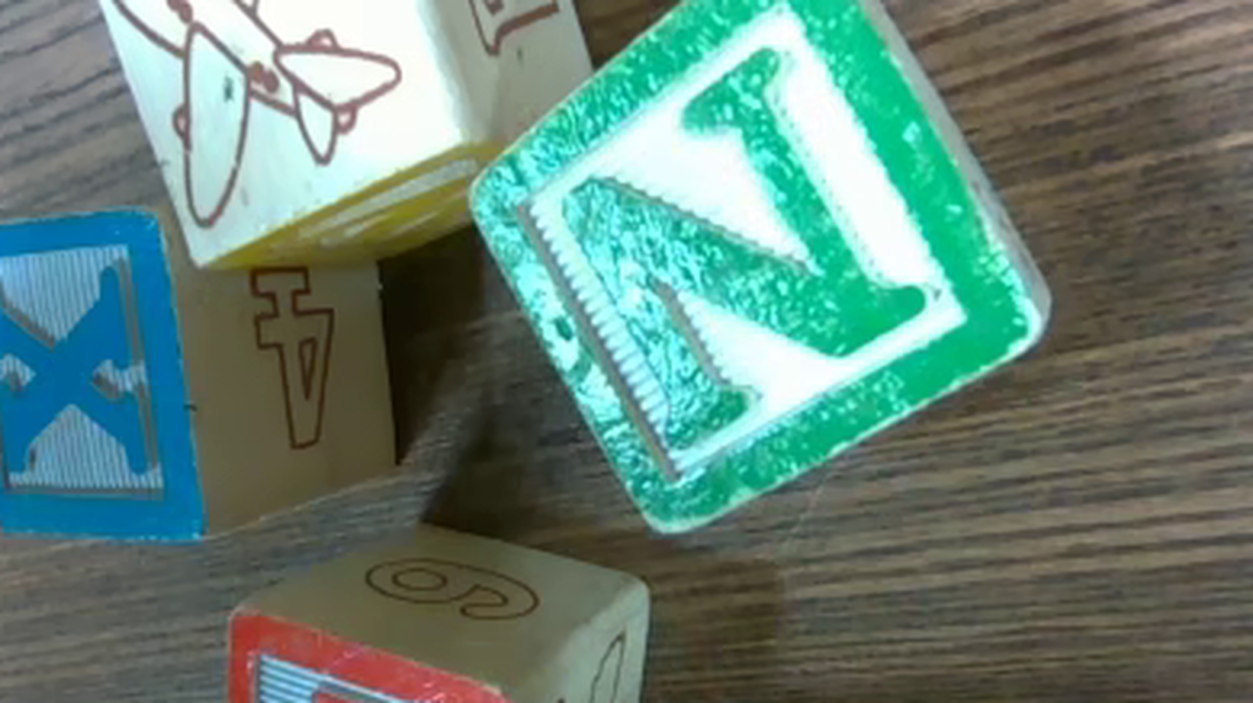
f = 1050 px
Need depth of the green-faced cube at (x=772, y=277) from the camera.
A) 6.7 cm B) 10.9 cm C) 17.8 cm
A
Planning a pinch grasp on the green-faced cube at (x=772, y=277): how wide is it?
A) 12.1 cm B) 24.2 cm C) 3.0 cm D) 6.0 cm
C
